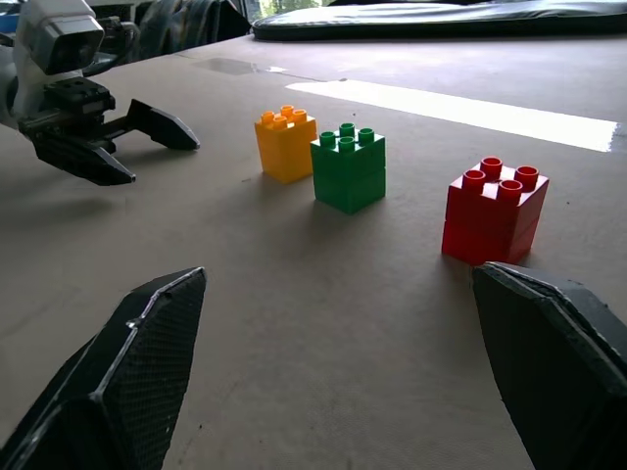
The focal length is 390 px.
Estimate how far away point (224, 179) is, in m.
0.290
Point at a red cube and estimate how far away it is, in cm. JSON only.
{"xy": [493, 211], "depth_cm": 16.8}
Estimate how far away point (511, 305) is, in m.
0.079
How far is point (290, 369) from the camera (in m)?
0.151
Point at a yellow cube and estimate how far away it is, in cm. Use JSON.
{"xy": [286, 144], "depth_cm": 26.4}
